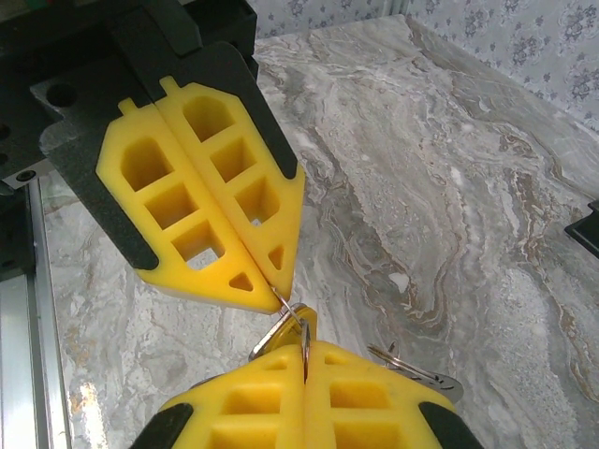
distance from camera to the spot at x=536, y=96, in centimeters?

Approx. 57.9 cm.

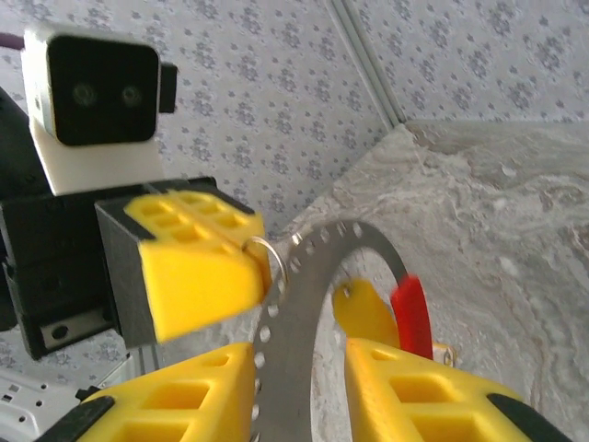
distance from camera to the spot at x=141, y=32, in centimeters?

Approx. 61.5 cm.

